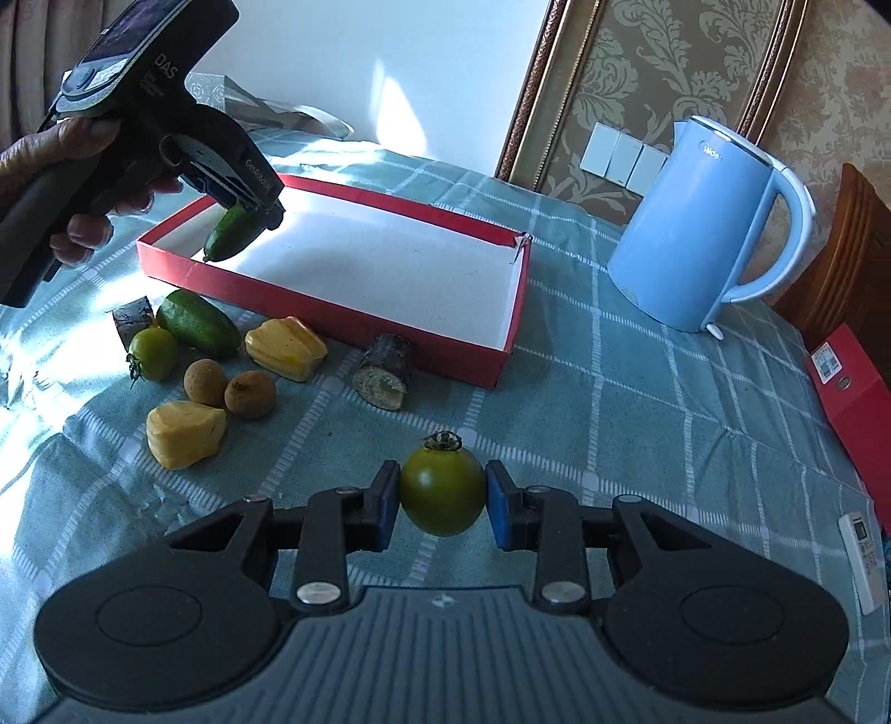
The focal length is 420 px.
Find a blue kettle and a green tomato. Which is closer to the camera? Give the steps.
Blue kettle: pixel (696, 234), depth ≈ 36.6 cm
Green tomato: pixel (443, 490), depth ≈ 12.6 cm
Comparison: 12.6 < 36.6
Answer: green tomato
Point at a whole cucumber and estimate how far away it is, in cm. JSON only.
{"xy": [198, 323], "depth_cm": 23.7}
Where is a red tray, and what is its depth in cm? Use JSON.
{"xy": [334, 329], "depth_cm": 27.7}
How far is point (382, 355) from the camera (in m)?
0.246
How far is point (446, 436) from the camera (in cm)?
13.9
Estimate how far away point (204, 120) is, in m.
0.154
